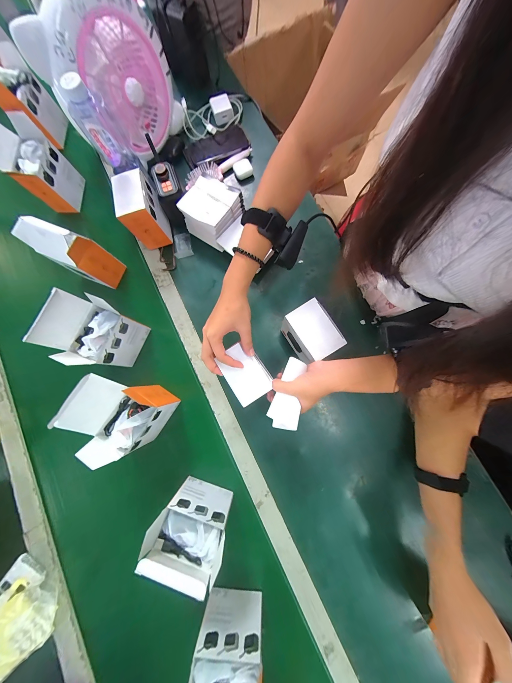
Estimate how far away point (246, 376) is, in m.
0.365
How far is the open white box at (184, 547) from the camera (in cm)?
37.5
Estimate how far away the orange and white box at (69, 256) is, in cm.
45.9
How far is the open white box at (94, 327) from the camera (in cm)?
42.8
